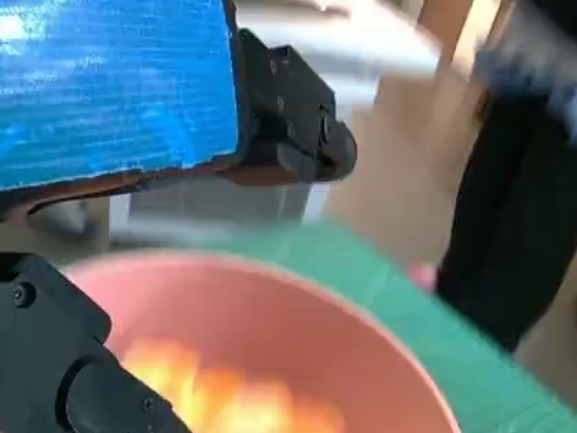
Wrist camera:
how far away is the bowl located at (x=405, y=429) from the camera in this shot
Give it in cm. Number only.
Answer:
24.2
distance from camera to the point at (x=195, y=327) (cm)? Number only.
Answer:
28.4
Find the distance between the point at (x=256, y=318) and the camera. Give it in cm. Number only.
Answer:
28.7
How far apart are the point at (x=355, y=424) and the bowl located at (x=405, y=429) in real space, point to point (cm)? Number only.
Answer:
2.8
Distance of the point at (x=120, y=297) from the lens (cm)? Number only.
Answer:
25.9
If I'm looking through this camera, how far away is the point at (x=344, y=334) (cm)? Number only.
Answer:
27.2
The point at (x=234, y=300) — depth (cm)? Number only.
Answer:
28.7
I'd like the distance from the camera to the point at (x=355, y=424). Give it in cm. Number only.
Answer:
26.1
